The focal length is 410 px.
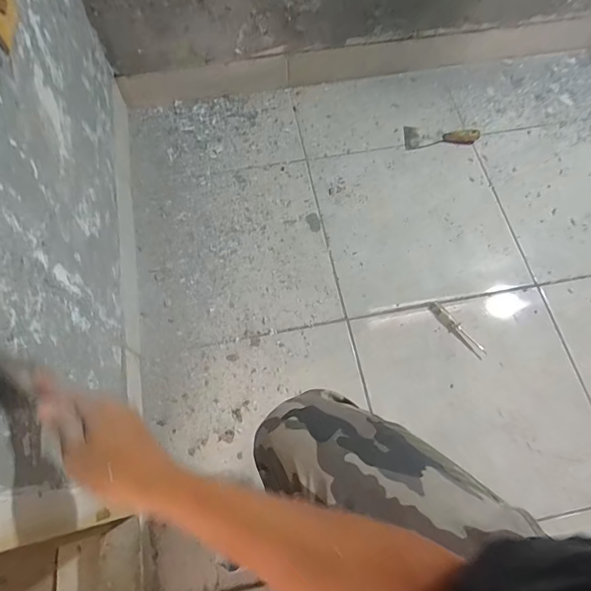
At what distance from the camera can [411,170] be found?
951 mm

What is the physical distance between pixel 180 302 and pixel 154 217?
0.210 meters

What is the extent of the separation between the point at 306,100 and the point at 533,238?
616mm

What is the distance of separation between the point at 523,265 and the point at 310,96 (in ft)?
2.094

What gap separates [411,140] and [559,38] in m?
0.482

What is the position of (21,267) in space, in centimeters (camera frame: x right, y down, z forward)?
(-29.3, -3.0, 44.0)

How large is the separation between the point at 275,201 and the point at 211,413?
469mm

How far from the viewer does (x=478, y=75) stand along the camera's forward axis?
1.028m

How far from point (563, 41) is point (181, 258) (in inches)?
43.07

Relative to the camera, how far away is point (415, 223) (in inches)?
35.44

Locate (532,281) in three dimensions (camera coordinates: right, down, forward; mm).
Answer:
(490, -29, 849)

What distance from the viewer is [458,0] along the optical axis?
91.0 cm

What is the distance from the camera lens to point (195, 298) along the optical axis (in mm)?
832

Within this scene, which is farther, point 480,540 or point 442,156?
point 442,156

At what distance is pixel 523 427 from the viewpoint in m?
0.736

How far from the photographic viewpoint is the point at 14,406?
1.254 feet

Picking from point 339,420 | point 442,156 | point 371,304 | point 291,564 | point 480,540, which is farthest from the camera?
point 442,156

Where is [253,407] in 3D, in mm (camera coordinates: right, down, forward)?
(-77, 206, 754)

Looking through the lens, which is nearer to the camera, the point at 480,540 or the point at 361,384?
the point at 480,540

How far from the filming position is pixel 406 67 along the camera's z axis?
103.4 centimetres

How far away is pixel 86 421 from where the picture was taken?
0.354m

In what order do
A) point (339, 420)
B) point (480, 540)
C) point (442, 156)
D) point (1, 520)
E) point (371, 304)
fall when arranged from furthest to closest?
point (442, 156) > point (371, 304) > point (339, 420) > point (480, 540) > point (1, 520)

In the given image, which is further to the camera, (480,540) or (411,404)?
(411,404)
